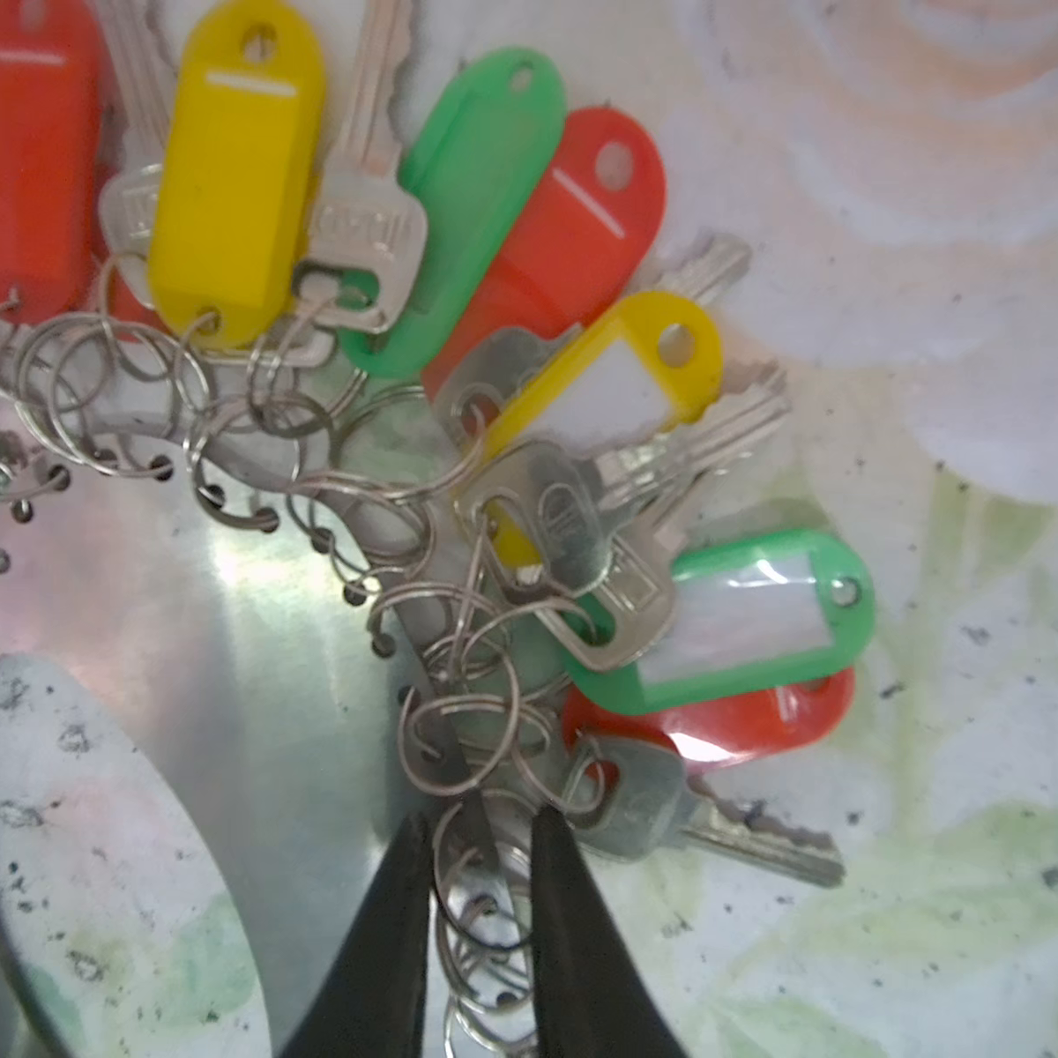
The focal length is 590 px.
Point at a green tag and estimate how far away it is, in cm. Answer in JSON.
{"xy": [478, 160], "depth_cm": 8.7}
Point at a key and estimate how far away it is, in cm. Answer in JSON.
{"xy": [654, 809], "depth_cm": 10.2}
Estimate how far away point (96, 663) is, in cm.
10.7
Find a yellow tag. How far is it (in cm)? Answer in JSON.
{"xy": [249, 97], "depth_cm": 8.8}
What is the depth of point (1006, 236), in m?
0.090
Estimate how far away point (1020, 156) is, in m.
0.088
